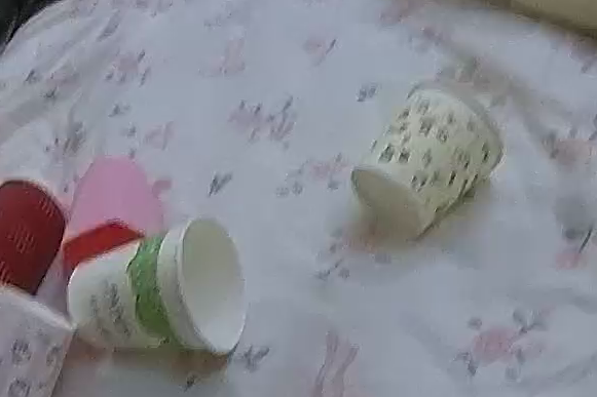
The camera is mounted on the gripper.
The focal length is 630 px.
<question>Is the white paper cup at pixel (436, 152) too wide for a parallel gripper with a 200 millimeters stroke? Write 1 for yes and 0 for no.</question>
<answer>0</answer>
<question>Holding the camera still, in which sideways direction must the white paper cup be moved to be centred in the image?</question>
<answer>left</answer>
